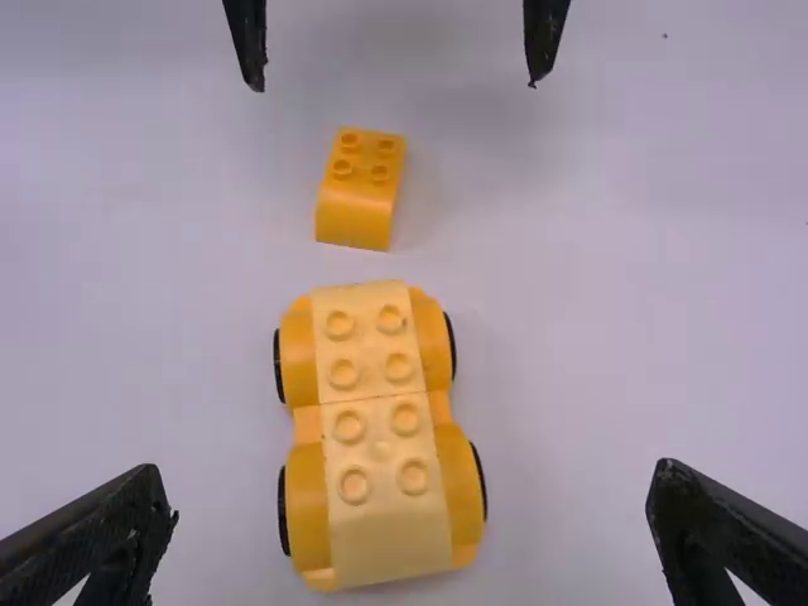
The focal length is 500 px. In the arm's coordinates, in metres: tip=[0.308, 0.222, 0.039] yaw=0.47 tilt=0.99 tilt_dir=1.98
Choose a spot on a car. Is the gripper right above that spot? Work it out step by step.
Car: pixel (379, 434)
Where the gripper would land: (396, 523)
Offset right in the picture ≈ -0.005 m
Offset up in the picture ≈ 0.023 m
Picture right, in the arm's axes = (cos(yaw), sin(yaw)) = (cos(0.47), sin(0.47)) = (0.892, 0.453)
Picture up, in the arm's axes = (-sin(yaw), cos(yaw)) = (-0.453, 0.892)
Move = offset right × picture right + offset up × picture up = -0.005 × (0.892, 0.453) + 0.023 × (-0.453, 0.892) = (-0.015, 0.018) m
Target = tip + move = (0.308, 0.222) + (-0.015, 0.018) = (0.293, 0.240) m
Length of the move = √((-0.015)² + 0.018²) = 0.023 m
Lined up (within 0.02 m)? 0.023 ≥ 0.02, so no
